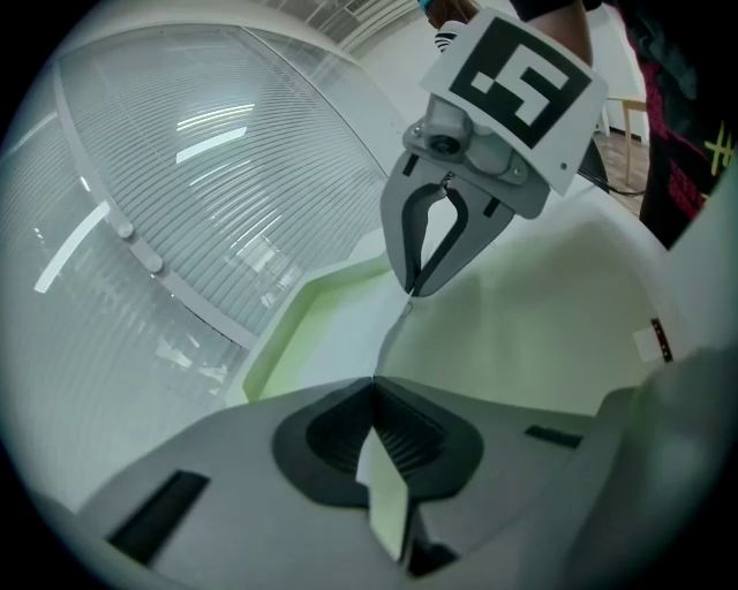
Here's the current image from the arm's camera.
Determine whether point (406,172) is located at a distance greater than 25 centimeters from the camera. Yes or no?
Answer: No
i need the depth for point (278,275)
Measure in cm. Tell me briefly.
Answer: The camera sees point (278,275) at a depth of 43.3 centimeters.
Quick one: point (370,175) or point (242,236), which is farther out from the camera? Tell me briefly.
Answer: As for point (242,236) and point (370,175), the farther away is point (370,175).
what is distance of point (314,145) to the camera
Measure in cm. Tell me briefly.
Answer: Point (314,145) is at a depth of 60.2 centimeters.
I want to know how far point (234,254) is from the camera. Measure in cm. Tell me briefly.
Answer: The camera is separated from point (234,254) by 35.6 centimeters.
What's the depth of point (477,219) in this frame? Measure in cm. Tell me briefly.
Answer: The estimated depth of point (477,219) from the camera is 10.5 centimeters.
need distance point (278,275) to point (406,172)
Measure in cm. Tell me briefly.
Answer: The distance from point (278,275) to point (406,172) is 42.2 centimeters.
